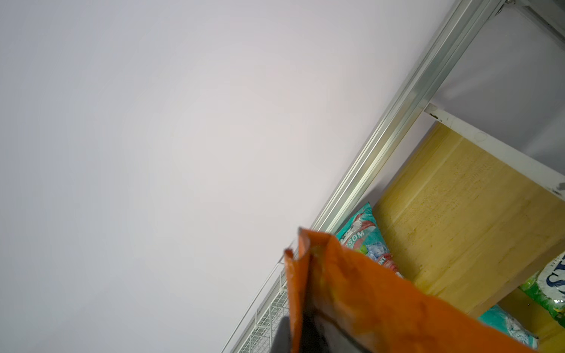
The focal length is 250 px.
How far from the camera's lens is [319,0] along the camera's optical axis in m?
0.286

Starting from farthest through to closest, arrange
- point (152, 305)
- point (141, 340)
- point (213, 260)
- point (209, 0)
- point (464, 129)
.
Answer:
1. point (141, 340)
2. point (152, 305)
3. point (213, 260)
4. point (209, 0)
5. point (464, 129)

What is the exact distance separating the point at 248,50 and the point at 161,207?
271 mm

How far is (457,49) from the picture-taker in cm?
28.4

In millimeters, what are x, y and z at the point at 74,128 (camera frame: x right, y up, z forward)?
(-288, 62, 367)

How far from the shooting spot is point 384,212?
0.366 meters

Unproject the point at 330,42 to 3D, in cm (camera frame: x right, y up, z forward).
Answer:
(5.7, 14.9, 30.4)

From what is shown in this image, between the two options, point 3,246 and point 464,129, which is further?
point 3,246

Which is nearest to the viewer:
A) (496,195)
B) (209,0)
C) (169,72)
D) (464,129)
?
(496,195)

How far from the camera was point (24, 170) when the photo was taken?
0.403m

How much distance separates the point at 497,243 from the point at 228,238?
1.203ft

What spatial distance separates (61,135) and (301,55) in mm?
350

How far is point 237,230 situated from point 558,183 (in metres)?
0.385

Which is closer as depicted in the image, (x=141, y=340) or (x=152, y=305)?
(x=152, y=305)

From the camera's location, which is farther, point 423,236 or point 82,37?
point 82,37

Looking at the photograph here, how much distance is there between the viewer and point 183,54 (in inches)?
12.48

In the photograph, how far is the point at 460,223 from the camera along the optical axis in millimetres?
239

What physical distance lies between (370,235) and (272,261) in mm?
203

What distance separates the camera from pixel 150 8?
298 millimetres

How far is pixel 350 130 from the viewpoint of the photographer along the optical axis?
0.347m

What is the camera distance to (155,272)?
49.8 centimetres

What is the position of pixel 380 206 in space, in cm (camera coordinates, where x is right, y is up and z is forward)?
(15.0, -4.4, 37.9)

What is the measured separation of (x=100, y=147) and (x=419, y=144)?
45.9cm
